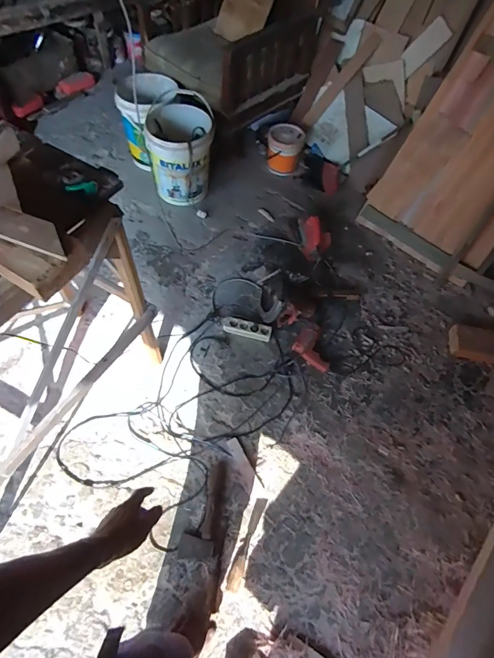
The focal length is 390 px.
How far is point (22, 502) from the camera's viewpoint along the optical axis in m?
1.237

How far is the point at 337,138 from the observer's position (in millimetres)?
2211

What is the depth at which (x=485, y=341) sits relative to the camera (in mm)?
1688

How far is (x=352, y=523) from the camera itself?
1286 mm

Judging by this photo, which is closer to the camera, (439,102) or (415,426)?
(415,426)

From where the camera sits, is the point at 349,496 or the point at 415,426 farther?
the point at 415,426

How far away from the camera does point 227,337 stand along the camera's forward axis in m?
1.591

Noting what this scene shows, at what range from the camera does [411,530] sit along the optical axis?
1295 mm

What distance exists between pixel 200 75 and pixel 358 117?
88.7 centimetres

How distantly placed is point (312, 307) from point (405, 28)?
1.634 m

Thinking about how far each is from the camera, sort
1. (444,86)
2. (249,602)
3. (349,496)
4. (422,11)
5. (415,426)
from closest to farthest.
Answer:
(249,602), (349,496), (415,426), (444,86), (422,11)

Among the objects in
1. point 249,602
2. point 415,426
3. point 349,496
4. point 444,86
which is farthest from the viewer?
point 444,86

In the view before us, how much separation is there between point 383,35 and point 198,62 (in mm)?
1012

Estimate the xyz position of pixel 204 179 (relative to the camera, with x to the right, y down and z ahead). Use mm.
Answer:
(-208, -737, 1921)

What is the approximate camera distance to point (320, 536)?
1.261m

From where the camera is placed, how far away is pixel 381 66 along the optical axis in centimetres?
214.0

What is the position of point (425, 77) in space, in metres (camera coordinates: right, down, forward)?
(0.940, -1.322, 2.052)

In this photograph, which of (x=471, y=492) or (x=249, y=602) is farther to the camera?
(x=471, y=492)

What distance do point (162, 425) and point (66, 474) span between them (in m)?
0.347

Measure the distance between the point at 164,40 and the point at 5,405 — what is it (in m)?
1.985

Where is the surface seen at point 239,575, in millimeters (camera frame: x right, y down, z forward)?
(-23, 754, 1194)

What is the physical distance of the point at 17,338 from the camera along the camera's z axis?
1530mm

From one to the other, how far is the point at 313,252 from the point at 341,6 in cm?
147.9
